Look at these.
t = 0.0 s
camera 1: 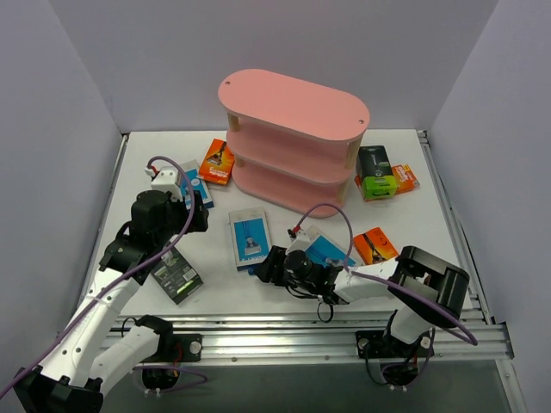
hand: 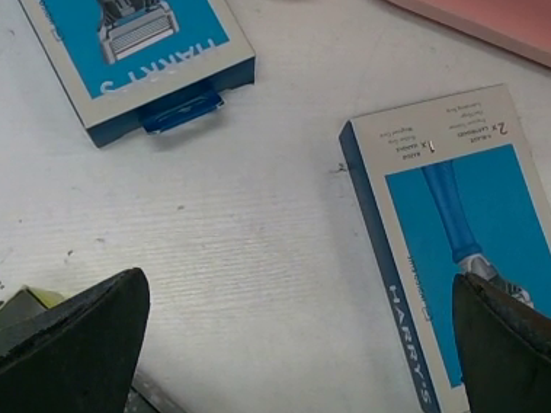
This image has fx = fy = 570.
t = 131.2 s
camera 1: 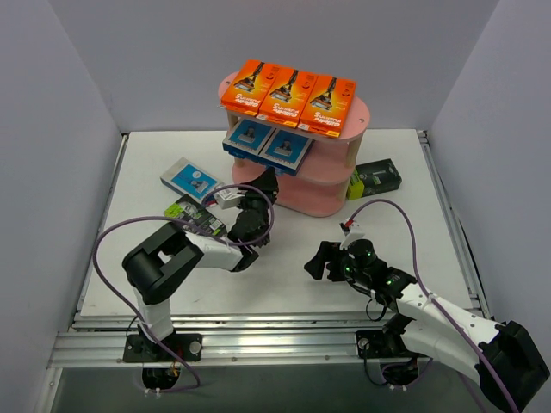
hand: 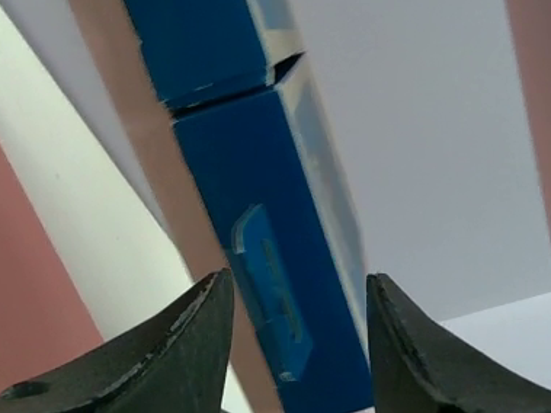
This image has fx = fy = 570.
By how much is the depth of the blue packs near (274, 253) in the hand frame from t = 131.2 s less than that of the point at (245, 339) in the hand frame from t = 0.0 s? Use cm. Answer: 18 centimetres
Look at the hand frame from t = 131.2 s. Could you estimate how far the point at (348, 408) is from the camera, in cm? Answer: around 19 centimetres
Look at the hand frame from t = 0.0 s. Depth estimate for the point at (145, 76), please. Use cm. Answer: around 35 centimetres
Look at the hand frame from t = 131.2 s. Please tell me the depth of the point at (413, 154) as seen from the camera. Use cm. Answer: around 60 centimetres
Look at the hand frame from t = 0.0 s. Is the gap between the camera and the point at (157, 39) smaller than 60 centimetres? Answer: yes
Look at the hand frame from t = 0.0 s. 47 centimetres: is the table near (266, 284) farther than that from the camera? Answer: no
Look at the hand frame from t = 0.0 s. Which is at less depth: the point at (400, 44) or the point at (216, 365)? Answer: the point at (216, 365)
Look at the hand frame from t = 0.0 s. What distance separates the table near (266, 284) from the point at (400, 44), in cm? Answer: around 19 centimetres
